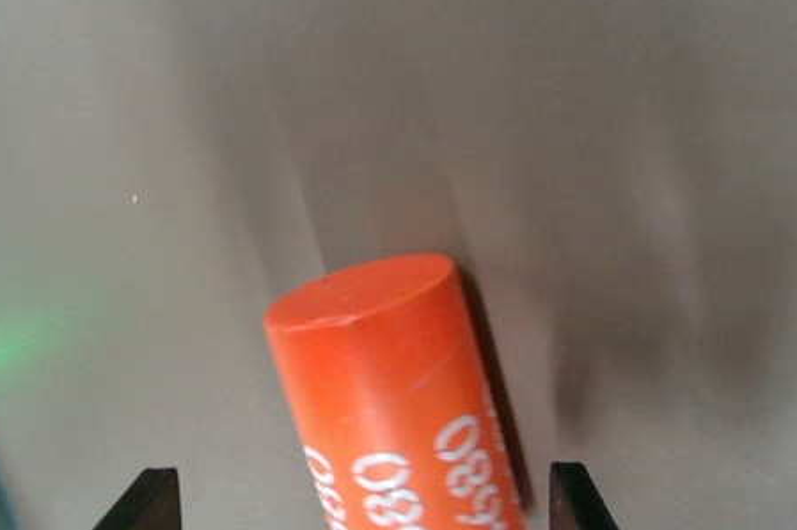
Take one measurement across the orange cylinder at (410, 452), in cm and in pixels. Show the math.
Real span ≈ 4.2 cm
Edge pixels: (315, 483), (499, 425)
Apparent span = √((499 - 315)² + (483 - 425)²) = 193 px
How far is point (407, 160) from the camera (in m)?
0.166
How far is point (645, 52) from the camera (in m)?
0.130
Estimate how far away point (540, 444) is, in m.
0.171
